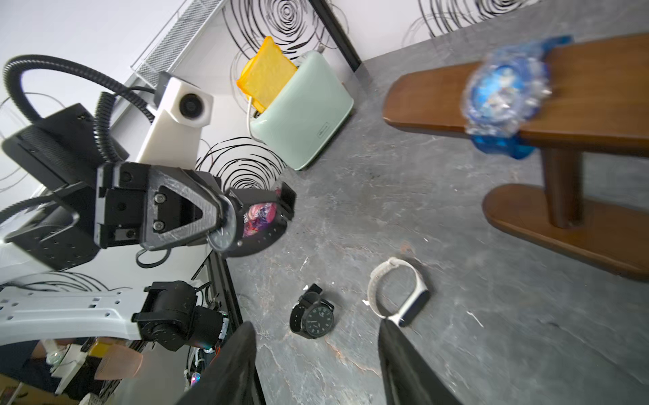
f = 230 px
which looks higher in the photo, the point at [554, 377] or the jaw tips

the jaw tips

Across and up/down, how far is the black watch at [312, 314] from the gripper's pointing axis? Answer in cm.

0.9 cm to the left; 16.2 cm down

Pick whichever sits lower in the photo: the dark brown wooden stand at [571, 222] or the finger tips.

the finger tips

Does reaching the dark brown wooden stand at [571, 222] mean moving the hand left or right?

right

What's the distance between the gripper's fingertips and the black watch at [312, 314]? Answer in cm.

21.2 cm

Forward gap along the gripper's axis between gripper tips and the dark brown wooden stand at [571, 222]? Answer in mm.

96 mm

